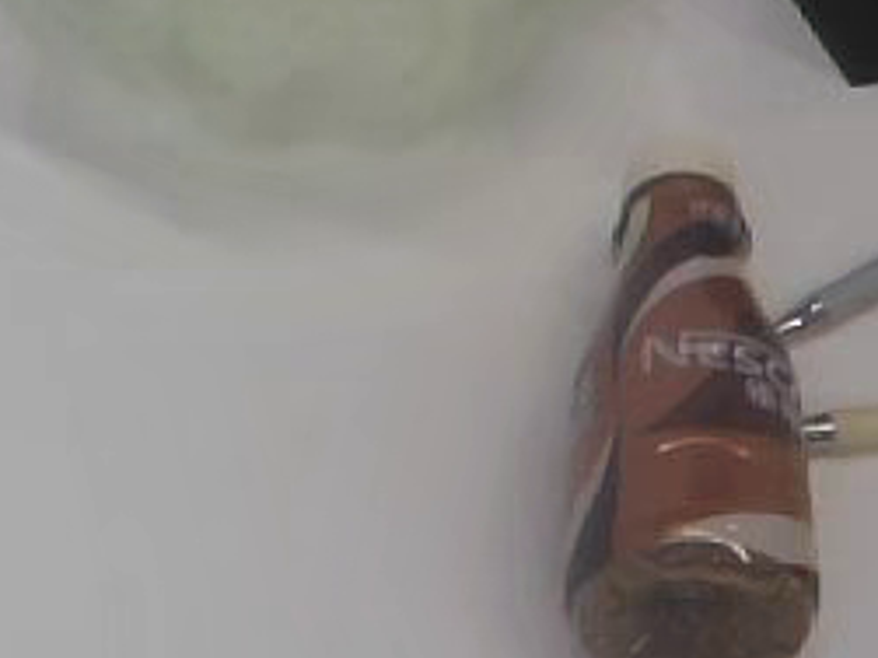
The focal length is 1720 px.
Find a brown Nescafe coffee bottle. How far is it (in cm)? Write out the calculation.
Position in the image: (690, 516)
Opposite edges: (582, 421), (799, 421)
Size in pixels = 799 - 582 = 217 px
True size ≈ 5.0 cm
Distance = focal length × true size / size in pixels = 1720 × 5.0 / 217 = 39.6 cm
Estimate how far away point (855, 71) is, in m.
0.56
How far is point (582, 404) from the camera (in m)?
0.43
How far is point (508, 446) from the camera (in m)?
0.47
